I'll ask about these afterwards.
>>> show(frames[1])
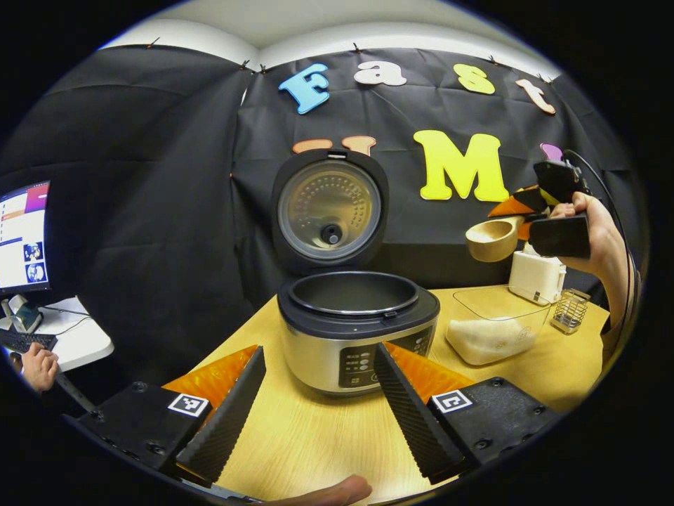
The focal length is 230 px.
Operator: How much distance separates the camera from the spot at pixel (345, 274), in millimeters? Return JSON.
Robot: {"answer_mm": 388}
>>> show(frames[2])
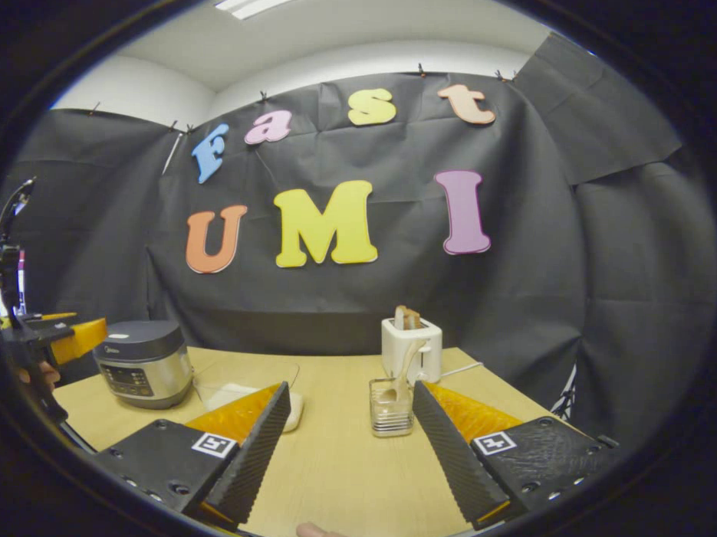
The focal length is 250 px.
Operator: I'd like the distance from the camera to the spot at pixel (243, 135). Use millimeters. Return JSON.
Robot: {"answer_mm": 933}
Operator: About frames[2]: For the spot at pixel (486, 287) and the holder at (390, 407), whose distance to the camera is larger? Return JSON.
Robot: {"answer": "spot at pixel (486, 287)"}
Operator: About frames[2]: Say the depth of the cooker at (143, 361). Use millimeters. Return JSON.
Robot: {"answer_mm": 326}
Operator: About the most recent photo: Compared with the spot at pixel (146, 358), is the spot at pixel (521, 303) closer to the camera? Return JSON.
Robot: {"answer": false}
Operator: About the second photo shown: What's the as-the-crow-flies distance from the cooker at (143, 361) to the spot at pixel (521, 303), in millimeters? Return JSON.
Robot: {"answer_mm": 1024}
